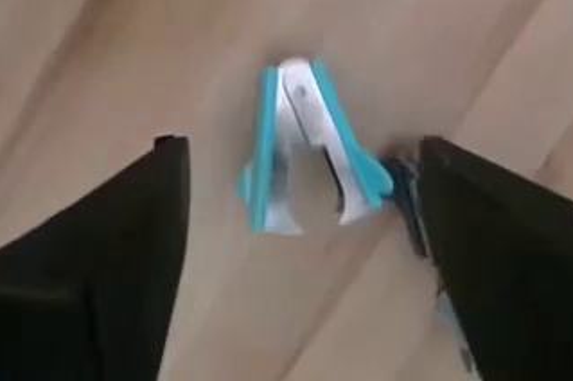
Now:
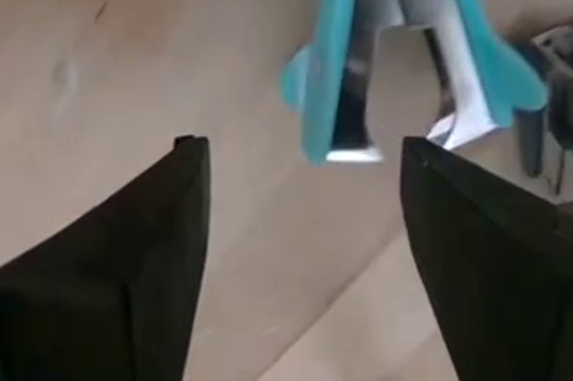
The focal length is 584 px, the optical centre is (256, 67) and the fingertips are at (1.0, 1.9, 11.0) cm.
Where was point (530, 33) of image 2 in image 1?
[394, 153]
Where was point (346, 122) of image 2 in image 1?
[273, 204]
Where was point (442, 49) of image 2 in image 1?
[333, 161]
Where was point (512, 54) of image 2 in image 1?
[374, 160]
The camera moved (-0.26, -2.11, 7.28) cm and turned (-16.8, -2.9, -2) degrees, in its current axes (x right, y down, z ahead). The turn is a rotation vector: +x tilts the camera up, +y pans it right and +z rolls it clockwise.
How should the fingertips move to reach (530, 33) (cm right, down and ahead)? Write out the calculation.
Same point in image 1: (394, 153)
Lens distortion: small
With the camera's turn undone = (394, 153) rotated by (16.8, 2.9, 2) degrees = (426, -14)
Parallax in x = 426 - 530 = -104 px
Pixels from centre = 426 - 256 = 170 px
Depth = (focal length * move right - pixels from centre * move ahead) / parallax = (584 * (-0.26) - 170 * 7.28) / (-104) = (-151.84 - 1237.6) / (-104) = -1389.44 / (-104) = 13.4 cm
Right of the camera = (x - centre x) * depth / focal length = (530 - 256) * 13.4 / 584 = 6.3 cm
Down from the camera = (y - centre y) * depth / focal length = (33 - 67) * 13.4 / 584 = -0.8 cm
Offset = (right, down, depth) - fingertips = (6.3, -0.8, 13.4) - (1.0, 1.9, 11.0) = (5.3, -2.7, 2.4) cm
Between the fingers? no
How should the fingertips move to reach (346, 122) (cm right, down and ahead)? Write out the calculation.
Same point in image 1: (273, 204)
Lens distortion: small
With the camera's turn undone = (273, 204) rotated by (16.8, 2.9, 2) degrees = (300, 31)
Parallax in y = 31 - 122 = -91 px
Pixels from centre = 31 - 67 = -36 px
Depth = (focal length * move down - pixels from centre * move ahead) / parallax = (584 * (-2.11) - (-36) * 7.28) / (-91) = (-1232.24 - (-262.08)) / (-91) = -970.16 / (-91) = 10.7 cm
Right of the camera = (x - centre x) * depth / focal length = (346 - 256) * 10.7 / 584 = 1.6 cm
Down from the camera = (y - centre y) * depth / focal length = (122 - 67) * 10.7 / 584 = 1.0 cm
Offset = (right, down, depth) - fingertips = (1.6, 1.0, 10.7) - (1.0, 1.9, 11.0) = (0.6, -0.9, -0.3) cm
Between the fingers? yes
